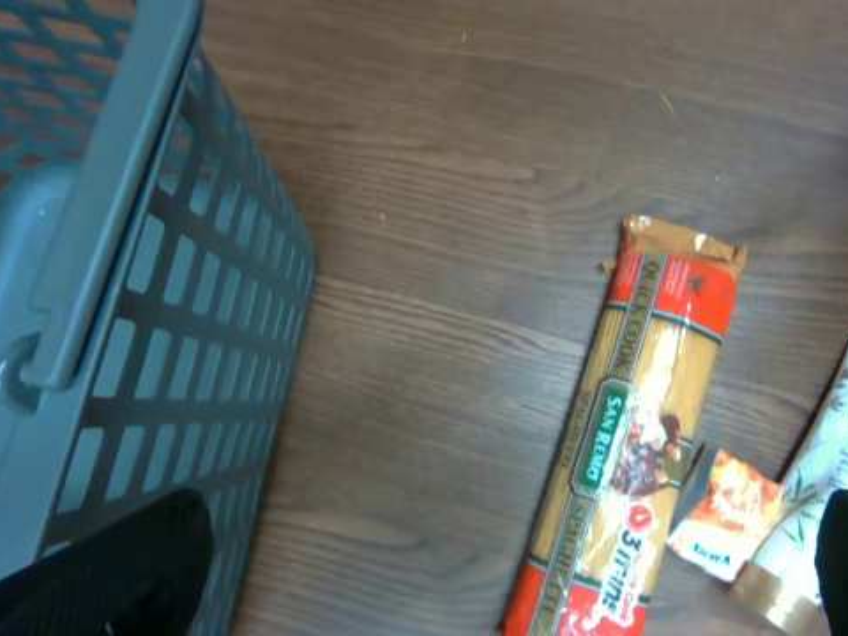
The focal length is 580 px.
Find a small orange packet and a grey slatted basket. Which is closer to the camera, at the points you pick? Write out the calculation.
Small orange packet: at (728, 506), depth: about 37.1 cm
Grey slatted basket: at (128, 258), depth: about 16.3 cm
Compare the depths: 16.3 < 37.1
Closer to the camera: grey slatted basket
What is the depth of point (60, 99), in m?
0.335
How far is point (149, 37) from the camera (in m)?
0.166
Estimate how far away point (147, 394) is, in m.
0.218
